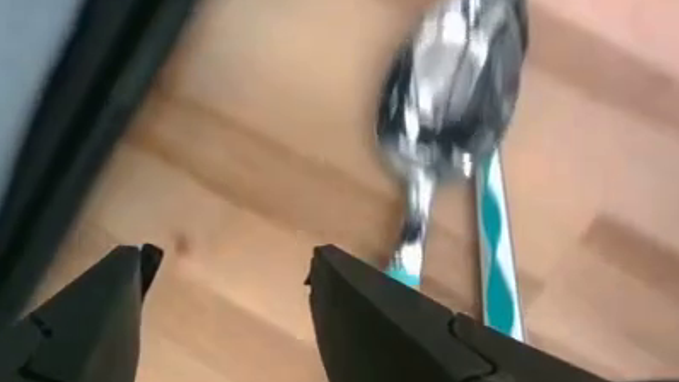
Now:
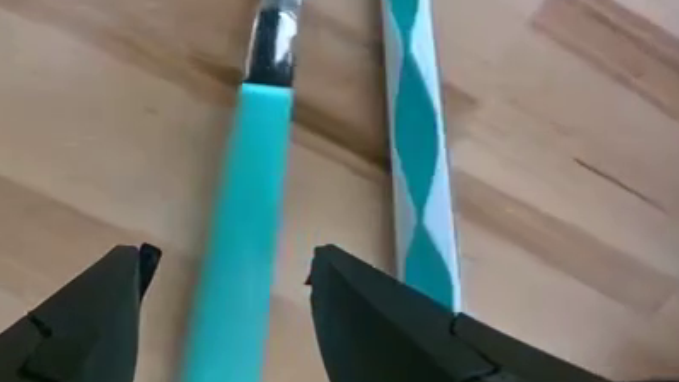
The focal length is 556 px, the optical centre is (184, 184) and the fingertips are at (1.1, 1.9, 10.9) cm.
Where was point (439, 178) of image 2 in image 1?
[515, 336]
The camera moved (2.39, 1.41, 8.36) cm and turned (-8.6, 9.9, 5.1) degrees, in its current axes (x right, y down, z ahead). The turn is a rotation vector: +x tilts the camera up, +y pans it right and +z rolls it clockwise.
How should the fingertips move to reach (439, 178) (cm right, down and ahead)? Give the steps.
Same point in image 1: (515, 336)
Lens distortion: too large to triangulate
Depth by eye ≈ 11.5 cm
Right of the camera = (x − centre x) × depth ÷ focal length = (439 − 184) × 11.5 ÷ 556 = 5.3 cm
Down from the camera = (y − centre y) × depth ÷ focal length = (178 − 184) × 11.5 ÷ 556 = -0.1 cm
From the fingertips = (right, down, depth) − fingertips = (5.3, -0.1, 11.5) − (1.1, 1.9, 10.9) = (4.2, -2.0, 0.6) cm
Between the fingers? maybe
